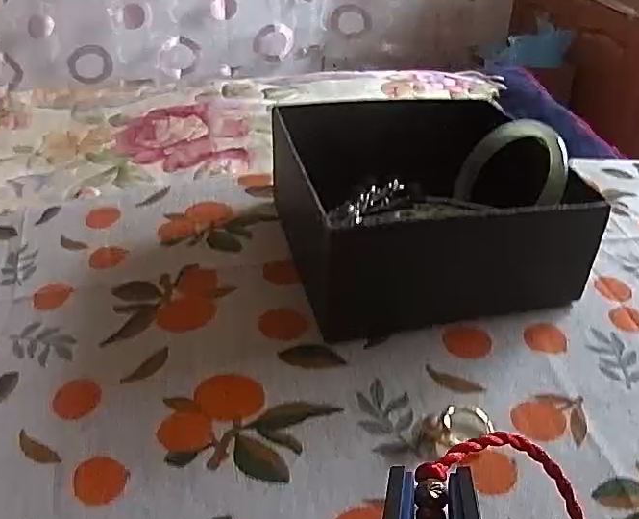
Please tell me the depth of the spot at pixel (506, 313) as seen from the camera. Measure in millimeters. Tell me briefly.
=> The depth of the spot at pixel (506, 313) is 258 millimeters.
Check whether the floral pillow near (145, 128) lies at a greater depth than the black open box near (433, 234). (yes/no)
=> yes
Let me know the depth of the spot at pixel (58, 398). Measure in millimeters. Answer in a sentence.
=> The spot at pixel (58, 398) is at a depth of 217 millimeters.
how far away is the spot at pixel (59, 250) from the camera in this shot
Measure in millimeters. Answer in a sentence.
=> The spot at pixel (59, 250) is at a depth of 302 millimeters.
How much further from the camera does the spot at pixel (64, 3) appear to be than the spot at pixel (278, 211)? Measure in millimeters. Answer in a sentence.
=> The depth offset of the spot at pixel (64, 3) relative to the spot at pixel (278, 211) is 1430 millimeters.
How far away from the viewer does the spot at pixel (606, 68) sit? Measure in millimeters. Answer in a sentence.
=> Seen from the camera, the spot at pixel (606, 68) lies at a depth of 1699 millimeters.
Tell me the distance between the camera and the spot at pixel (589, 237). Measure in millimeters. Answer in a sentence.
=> From the viewpoint of this photo, the spot at pixel (589, 237) is 240 millimeters away.
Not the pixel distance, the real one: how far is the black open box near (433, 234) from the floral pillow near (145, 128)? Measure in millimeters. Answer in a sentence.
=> In the real scene, the black open box near (433, 234) and the floral pillow near (145, 128) are separated by 1037 millimeters, point to point.
